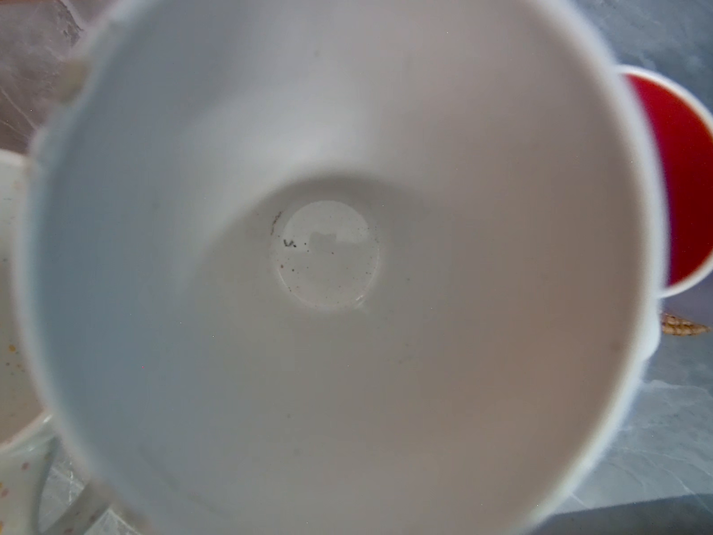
Prompt: From this vantage point, how far off is the spot at <650, 415>?
Response: 20.3 cm.

Prompt: Answer this for the image: the spot at <4, 218> closer to the camera than the spot at <669, 181>?
Response: Yes.

Prompt: Tell me how far into the scene the spot at <76, 488> sits, measured from the camera.
Response: 16.6 cm.

Prompt: The spot at <18, 90> — depth?
Response: 18.9 cm.

Prompt: How far does the camera sit from the spot at <679, 397>?
Response: 20.6 cm.

Prompt: What's the depth to the spot at <40, 466>?
Response: 8.7 cm.

